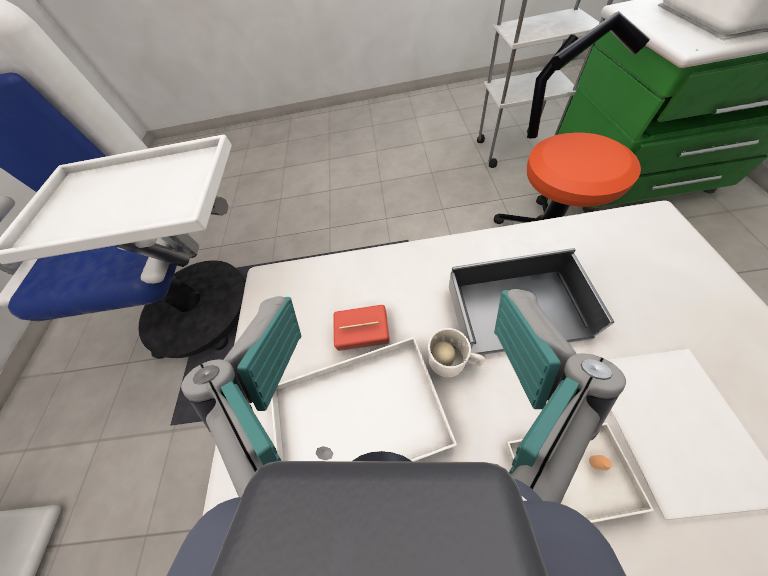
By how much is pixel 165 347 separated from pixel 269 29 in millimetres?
2614

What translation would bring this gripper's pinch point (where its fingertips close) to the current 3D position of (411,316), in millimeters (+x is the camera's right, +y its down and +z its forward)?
(68, 64, 619)

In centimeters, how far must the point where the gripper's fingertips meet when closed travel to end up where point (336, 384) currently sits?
59.0

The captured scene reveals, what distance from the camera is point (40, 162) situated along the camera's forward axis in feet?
3.466

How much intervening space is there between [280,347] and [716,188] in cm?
269.1

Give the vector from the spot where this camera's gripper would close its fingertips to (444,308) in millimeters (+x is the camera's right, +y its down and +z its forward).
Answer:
(157, 43, 619)

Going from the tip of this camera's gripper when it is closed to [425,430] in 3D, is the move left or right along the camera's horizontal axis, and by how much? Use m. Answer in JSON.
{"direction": "right", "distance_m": 0.083}

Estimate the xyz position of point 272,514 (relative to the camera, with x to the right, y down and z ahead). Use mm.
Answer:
(-12, 24, 29)

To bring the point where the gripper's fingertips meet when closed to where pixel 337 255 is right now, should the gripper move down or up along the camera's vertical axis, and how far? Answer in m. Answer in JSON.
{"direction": "up", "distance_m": 0.116}

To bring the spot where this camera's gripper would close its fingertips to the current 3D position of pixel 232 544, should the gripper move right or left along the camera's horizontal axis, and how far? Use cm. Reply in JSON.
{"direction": "left", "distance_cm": 2.0}

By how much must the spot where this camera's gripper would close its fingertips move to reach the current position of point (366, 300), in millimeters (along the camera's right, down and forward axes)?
(-55, 23, 661)

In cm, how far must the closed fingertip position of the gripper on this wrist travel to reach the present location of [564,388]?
7.4

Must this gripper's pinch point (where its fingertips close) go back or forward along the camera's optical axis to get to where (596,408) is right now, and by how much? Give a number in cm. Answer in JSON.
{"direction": "back", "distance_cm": 5.3}

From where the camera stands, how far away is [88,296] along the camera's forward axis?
1070 mm

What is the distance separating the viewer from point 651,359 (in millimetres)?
625

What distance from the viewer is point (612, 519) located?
1.649ft

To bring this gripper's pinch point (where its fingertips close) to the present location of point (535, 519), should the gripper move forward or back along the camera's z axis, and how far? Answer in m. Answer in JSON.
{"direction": "back", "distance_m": 0.091}

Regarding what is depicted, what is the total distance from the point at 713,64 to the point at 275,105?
3.089m

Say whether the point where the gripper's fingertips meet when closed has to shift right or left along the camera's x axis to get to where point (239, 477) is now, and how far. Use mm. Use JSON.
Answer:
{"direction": "left", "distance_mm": 42}

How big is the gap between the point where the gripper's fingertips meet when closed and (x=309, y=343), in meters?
0.662
